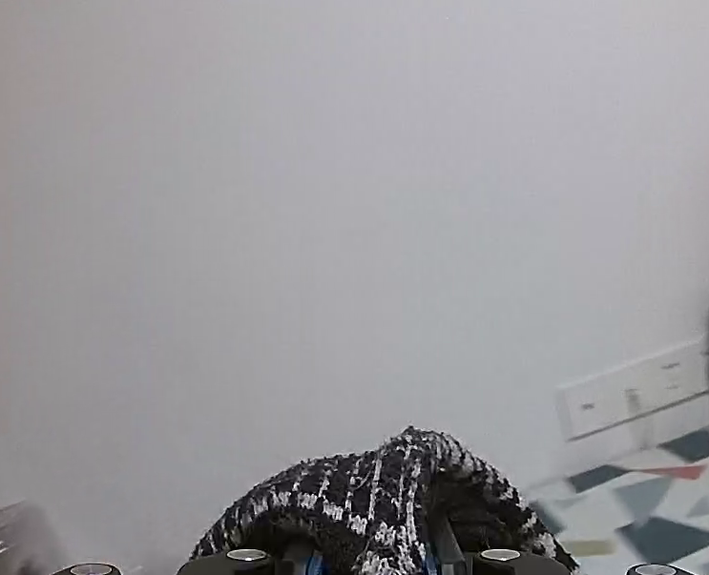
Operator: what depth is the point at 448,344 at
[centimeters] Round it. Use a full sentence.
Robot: The point at 448,344 appears at a camera distance of 110 cm.
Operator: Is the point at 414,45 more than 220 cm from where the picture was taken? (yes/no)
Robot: No.
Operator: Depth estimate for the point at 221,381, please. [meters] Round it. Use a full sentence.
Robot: Measured from the camera, the point at 221,381 is 1.11 m away.
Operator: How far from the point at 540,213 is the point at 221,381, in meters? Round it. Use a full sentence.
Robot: Between the point at 221,381 and the point at 540,213, the distance is 0.56 m.
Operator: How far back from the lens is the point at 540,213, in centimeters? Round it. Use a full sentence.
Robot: From where the picture was taken, the point at 540,213 is about 107 cm away.
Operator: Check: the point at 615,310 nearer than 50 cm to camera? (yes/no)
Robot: No.
